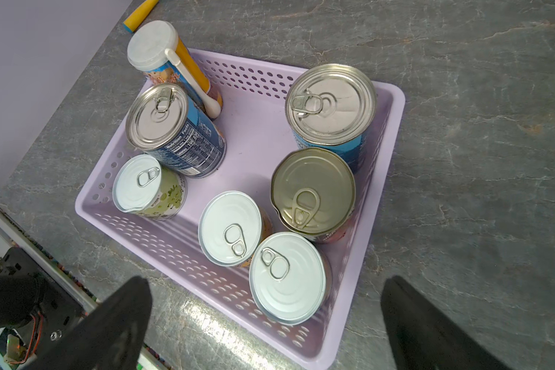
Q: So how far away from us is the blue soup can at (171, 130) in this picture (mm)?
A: That's 279 mm.
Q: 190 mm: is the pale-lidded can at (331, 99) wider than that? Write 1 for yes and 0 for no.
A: 0
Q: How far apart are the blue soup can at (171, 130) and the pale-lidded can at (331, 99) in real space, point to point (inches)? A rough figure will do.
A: 7 in or so.
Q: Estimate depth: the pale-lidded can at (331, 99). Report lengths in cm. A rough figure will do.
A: About 24 cm.
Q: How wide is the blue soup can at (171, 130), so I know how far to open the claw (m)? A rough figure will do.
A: About 0.08 m, judging by the image.
